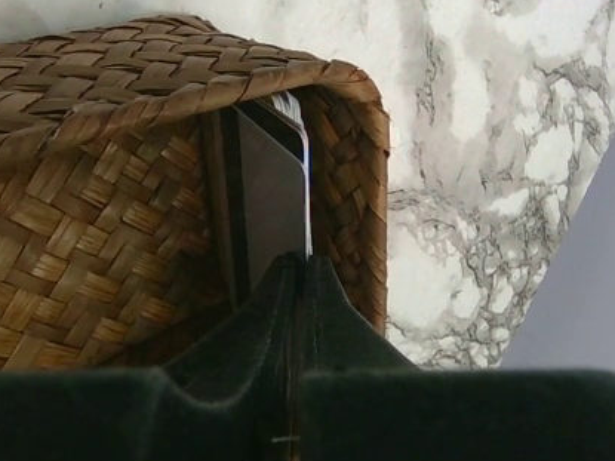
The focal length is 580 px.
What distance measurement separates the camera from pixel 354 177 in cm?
14.6

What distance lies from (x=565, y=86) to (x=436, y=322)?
158mm

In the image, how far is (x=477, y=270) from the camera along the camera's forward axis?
0.35m

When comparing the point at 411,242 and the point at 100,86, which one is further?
the point at 411,242

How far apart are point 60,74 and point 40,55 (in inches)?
0.81

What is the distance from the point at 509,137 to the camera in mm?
314

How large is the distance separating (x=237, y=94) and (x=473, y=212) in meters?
0.24

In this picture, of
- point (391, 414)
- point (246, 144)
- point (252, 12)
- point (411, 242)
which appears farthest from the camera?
point (411, 242)

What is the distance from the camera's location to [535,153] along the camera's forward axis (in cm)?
34.0

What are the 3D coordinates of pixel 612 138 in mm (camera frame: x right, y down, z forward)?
(218, -66, 402)

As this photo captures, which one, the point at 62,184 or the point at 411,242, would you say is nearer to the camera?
the point at 62,184

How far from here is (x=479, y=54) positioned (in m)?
0.27

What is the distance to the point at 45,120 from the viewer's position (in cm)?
9.1

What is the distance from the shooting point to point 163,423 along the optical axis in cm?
4.0

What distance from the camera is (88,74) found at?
0.11 metres

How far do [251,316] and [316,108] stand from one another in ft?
0.21

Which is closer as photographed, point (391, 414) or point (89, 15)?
point (391, 414)

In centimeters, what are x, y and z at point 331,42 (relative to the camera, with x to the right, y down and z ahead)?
(0.9, -7.1, 21.4)

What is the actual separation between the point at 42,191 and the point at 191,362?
0.11 meters

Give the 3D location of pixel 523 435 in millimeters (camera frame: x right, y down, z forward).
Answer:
(12, 11, 31)

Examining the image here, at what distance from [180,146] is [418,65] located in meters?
0.12

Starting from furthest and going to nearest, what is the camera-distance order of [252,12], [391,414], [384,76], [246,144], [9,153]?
[384,76] > [252,12] > [246,144] > [9,153] > [391,414]

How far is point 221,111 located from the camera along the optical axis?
6.46 inches
